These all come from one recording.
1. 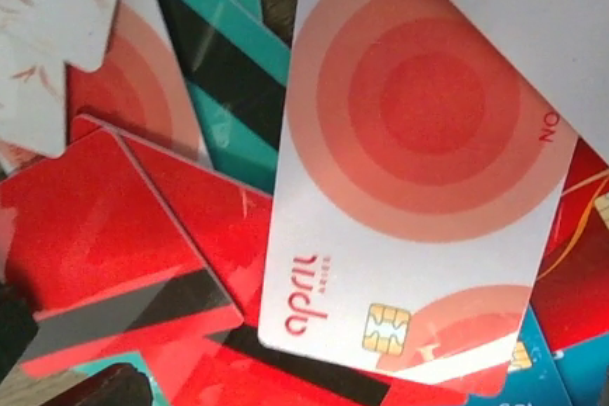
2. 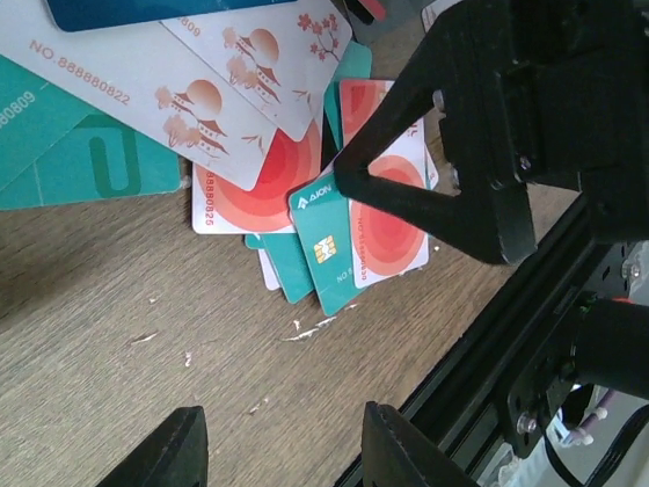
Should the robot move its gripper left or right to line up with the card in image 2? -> left
